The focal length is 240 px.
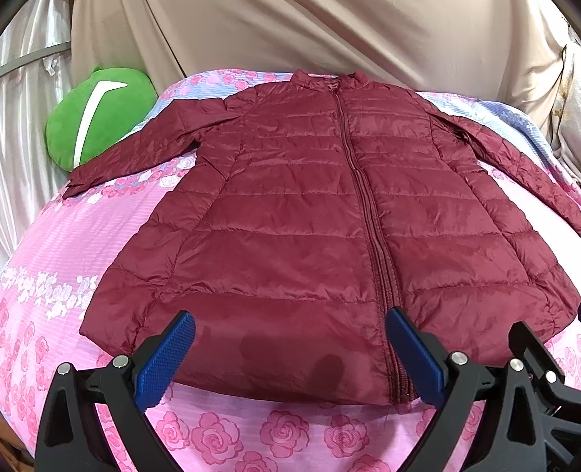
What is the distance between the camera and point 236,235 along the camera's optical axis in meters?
0.233

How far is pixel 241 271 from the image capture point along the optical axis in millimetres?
201

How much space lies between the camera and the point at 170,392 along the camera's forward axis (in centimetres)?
14.7

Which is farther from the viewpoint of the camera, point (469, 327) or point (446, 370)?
point (469, 327)

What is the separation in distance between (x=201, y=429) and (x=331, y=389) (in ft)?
0.351

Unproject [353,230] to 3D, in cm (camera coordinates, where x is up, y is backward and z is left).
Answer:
(0.6, -23.5, -6.4)

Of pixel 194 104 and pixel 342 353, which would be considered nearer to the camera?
pixel 342 353

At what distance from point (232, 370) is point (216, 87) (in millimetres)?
611

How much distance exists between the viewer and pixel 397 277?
191mm

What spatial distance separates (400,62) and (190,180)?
0.590m

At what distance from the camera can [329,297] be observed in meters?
0.182

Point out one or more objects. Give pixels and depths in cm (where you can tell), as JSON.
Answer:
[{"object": "beige drape", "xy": [327, 33]}, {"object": "dark red quilted jacket", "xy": [312, 229], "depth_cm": 23.6}, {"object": "pink rose-print sheet", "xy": [250, 445], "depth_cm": 12.0}, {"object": "green plush cushion", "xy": [96, 113]}]

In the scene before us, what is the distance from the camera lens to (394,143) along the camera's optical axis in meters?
0.369

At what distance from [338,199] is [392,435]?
0.794ft

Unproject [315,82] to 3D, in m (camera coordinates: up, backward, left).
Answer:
(0.370, -0.487, -0.060)

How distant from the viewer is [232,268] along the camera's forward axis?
0.203m

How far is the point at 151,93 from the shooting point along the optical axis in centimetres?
50.8

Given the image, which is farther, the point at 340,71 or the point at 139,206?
the point at 340,71
